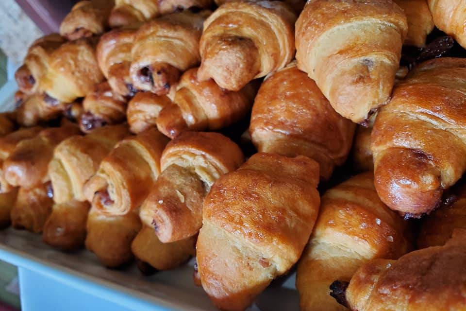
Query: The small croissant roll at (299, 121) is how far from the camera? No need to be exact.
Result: ~0.26 m
